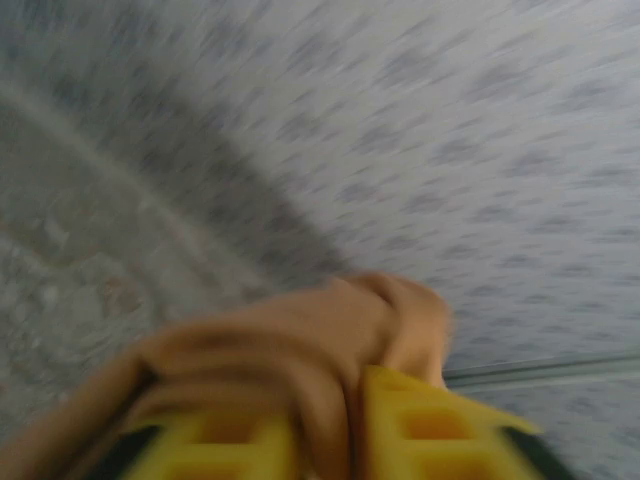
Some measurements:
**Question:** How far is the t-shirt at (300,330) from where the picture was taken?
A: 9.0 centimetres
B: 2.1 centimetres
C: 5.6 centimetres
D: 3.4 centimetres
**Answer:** A: 9.0 centimetres

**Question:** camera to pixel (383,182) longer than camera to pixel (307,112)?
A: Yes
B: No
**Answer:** A: Yes

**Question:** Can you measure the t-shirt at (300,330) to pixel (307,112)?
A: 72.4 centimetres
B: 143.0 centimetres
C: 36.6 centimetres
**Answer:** C: 36.6 centimetres

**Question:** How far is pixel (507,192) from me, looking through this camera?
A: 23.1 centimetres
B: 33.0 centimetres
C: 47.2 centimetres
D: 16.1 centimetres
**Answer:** C: 47.2 centimetres

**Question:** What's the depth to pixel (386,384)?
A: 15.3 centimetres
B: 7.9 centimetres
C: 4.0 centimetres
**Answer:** B: 7.9 centimetres

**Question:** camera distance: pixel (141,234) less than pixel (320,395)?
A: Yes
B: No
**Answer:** B: No

